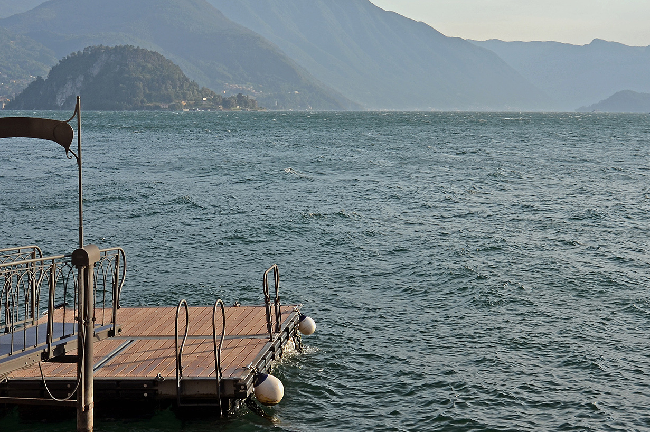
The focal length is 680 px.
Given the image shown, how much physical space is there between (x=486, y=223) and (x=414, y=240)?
18.0 feet

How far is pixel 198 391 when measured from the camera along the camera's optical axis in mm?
10395

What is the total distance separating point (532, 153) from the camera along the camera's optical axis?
6864cm

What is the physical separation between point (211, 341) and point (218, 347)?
1688 mm

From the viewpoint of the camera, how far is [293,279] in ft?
67.7

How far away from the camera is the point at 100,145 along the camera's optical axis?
7577cm

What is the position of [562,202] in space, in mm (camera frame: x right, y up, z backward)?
(12354, 725, -36377)

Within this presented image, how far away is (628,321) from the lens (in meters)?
16.5

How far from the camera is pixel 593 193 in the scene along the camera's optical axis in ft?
132

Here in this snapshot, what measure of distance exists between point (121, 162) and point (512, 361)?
158 ft

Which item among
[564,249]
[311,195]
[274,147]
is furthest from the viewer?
[274,147]

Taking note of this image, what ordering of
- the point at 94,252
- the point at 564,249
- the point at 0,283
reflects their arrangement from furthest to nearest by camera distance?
the point at 564,249
the point at 0,283
the point at 94,252

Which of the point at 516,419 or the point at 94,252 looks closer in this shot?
the point at 94,252

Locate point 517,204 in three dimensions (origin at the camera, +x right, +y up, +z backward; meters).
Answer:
(9.89, 0.61, -35.81)

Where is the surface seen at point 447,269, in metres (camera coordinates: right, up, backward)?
(3.85, -1.67, -21.73)

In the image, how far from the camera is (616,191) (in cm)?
4069

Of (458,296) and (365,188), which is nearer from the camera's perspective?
(458,296)

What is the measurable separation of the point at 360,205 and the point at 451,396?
23134mm

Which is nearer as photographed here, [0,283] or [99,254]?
[99,254]

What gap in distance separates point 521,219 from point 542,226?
75.3 inches

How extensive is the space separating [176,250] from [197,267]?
286 cm

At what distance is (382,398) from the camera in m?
12.0

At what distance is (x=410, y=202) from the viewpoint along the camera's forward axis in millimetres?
36286
